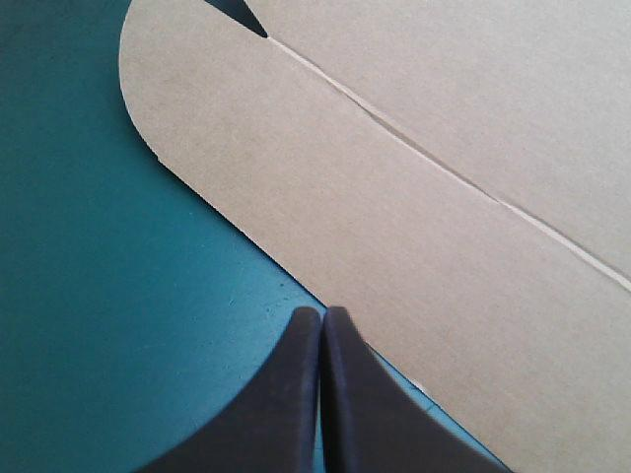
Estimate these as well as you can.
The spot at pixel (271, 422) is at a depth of 7.2 centimeters.
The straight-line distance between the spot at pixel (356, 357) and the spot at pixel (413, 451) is 3.0 centimeters.
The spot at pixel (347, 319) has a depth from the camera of 10.8 centimeters.
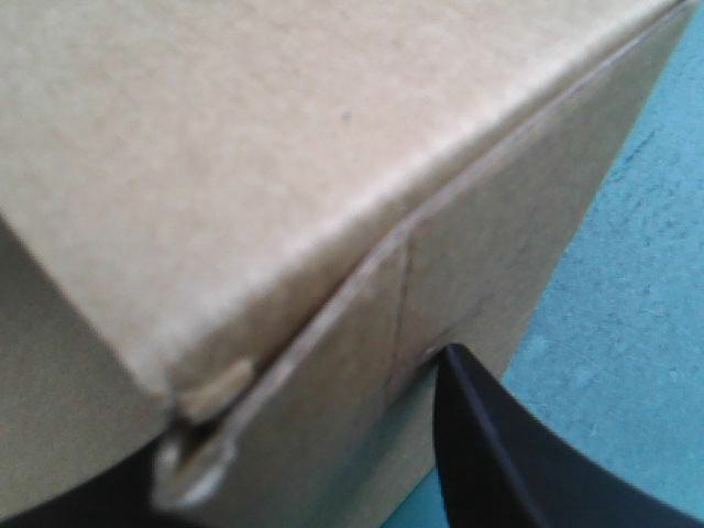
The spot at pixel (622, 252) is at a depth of 26.0 centimeters.
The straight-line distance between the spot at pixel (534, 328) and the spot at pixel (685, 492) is 8.1 centimeters.
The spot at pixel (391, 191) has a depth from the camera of 6.8 centimeters.
